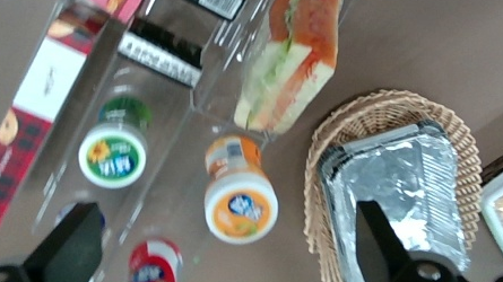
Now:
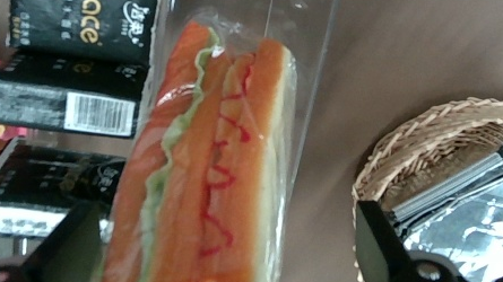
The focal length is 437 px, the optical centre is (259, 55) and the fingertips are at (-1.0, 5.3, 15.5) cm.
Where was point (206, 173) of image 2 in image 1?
[308, 20]
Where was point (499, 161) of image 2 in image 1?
[413, 127]
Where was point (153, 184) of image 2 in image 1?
[287, 14]
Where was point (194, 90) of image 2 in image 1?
out of view
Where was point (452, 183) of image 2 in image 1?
[382, 137]
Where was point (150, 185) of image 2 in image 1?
[286, 15]
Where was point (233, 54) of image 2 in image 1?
out of view
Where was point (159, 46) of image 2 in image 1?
out of view
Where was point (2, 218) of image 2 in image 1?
[136, 46]
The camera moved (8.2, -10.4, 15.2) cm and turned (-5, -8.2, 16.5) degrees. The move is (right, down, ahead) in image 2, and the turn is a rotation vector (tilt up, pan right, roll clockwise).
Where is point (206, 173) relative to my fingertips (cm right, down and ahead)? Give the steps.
Same point in image 1: (308, 20)
Lens distortion: small
With the camera's turn undone = (308, 20) rotated by (5, 8.2, -16.5) degrees = (355, -42)
Shift in y = -42 - 173 = -215 px
Pixels from centre = -42 - 55 = -97 px
Depth = (focal length · move down - pixels from centre · move ahead) / shift = (437 · (-10.4) - (-97) · 15.2) / (-215) = (-4544.8 - (-1474.4)) / (-215) = -3070.4 / (-215) = 14.3 cm
Right of the camera = (x - centre x) · depth / focal length = (206 - 259) · 14.3 / 437 = -1.7 cm
Down from the camera = (y - centre y) · depth / focal length = (173 - 55) · 14.3 / 437 = 3.9 cm
Offset = (right, down, depth) - fingertips = (-1.7, 3.9, 14.3) - (-1.0, 5.3, 15.5) = (-0.7, -1.4, -1.2) cm
Between the fingers? maybe
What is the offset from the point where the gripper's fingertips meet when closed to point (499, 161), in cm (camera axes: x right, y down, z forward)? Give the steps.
Same point in image 1: (413, 127)
Lens distortion: small
With the camera's turn undone = (413, 127) rotated by (5, 8.2, -16.5) degrees = (495, 34)
Shift in y = 34 - 161 = -127 px
Pixels from centre = 34 - 55 = -21 px
Depth = (focal length · move down - pixels from centre · move ahead) / shift = (437 · (-10.4) - (-21) · 15.2) / (-127) = (-4544.8 - (-319.2)) / (-127) = -4225.6 / (-127) = 33.3 cm
Right of the camera ≈ 18.5 cm
Down from the camera ≈ 8.2 cm
Offset = (right, down, depth) - fingertips = (18.5, 8.2, 33.3) - (-1.0, 5.3, 15.5) = (19.5, 2.9, 17.8) cm
Between the fingers? no
